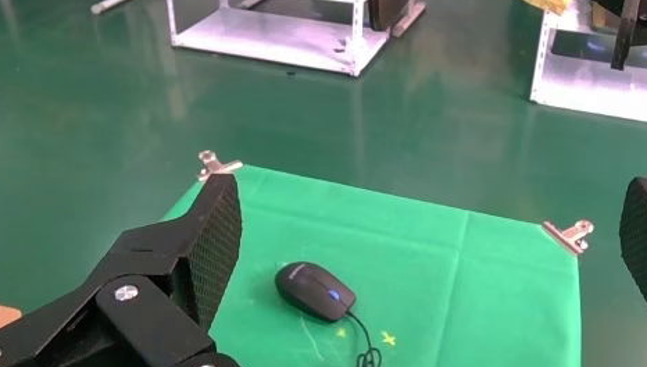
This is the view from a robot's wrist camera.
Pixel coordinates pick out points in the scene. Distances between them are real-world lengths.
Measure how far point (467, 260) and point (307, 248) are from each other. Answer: ~20.8 cm
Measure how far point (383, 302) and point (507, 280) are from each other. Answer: ~16.3 cm
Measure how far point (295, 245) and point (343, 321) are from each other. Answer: ~13.9 cm
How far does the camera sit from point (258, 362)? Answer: ~66.6 cm
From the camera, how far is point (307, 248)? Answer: ~79.7 cm
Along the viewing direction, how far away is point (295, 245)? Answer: ~80.1 cm
